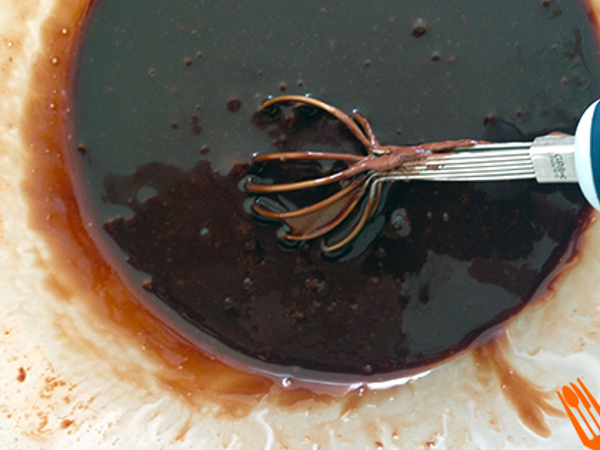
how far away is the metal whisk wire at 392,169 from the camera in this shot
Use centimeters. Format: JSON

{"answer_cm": 29.4}

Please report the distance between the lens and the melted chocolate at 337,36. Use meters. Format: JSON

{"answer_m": 0.311}

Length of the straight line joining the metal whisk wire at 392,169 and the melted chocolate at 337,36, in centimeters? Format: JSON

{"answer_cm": 5.3}

